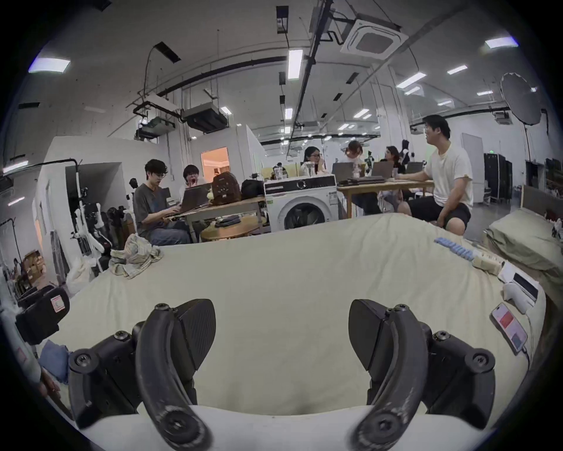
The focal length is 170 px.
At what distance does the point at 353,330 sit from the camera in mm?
85

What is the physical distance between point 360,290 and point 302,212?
1056 mm

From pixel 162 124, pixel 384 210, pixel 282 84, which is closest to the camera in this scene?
pixel 384 210

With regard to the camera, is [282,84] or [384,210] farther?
[282,84]

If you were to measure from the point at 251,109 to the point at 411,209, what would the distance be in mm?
6950

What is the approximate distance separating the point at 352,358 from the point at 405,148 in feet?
14.811

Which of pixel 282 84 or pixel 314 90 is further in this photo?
pixel 314 90

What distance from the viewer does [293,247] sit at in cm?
72.3

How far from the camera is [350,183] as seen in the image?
51.89 inches

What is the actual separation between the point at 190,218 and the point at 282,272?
4.560 feet

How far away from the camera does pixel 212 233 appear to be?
1.660 m

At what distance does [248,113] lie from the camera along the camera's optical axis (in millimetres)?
5845

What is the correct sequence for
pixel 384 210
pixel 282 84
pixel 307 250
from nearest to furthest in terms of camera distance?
1. pixel 307 250
2. pixel 384 210
3. pixel 282 84

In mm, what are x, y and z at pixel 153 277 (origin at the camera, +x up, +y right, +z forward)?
(-227, -564, 574)

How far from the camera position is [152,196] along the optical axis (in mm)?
1392

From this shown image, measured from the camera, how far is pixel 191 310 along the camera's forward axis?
7.3 cm

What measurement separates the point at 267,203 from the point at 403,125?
654.3 cm

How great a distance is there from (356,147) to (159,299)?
7.918 ft

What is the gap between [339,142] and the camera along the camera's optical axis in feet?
22.357

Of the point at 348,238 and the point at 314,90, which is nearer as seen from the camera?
the point at 348,238

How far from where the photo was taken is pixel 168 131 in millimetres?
4484

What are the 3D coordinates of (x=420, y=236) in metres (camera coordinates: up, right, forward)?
(-0.047, 0.620, 0.575)

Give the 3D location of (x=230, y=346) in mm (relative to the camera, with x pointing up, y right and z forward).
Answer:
(-249, -106, 276)
